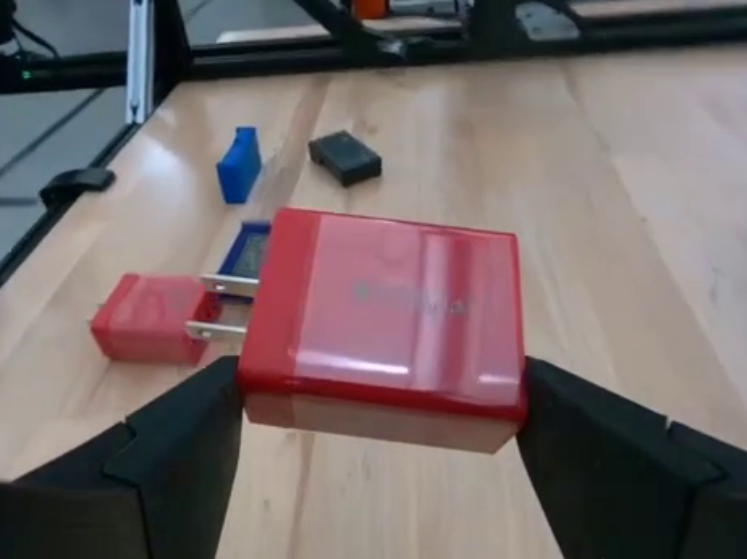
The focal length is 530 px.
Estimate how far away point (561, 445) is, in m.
0.084
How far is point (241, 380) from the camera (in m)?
0.098
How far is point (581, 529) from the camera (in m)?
0.080
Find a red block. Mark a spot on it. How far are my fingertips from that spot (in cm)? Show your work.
Where the fingertips would meet: pixel (375, 378), depth ≈ 10.9 cm
Red block: pixel (151, 306), depth ≈ 27.9 cm
Forward = object depth − fingertip depth = 27.9 − 10.9 = 17.0 cm
Right of the fingertips ≈ -10.3 cm
Down from the fingertips ≈ -0.9 cm
Distance = √(forward² + right² + down²) = √(17.0² + (-10.3)² + (-0.9)²) = 19.9 cm
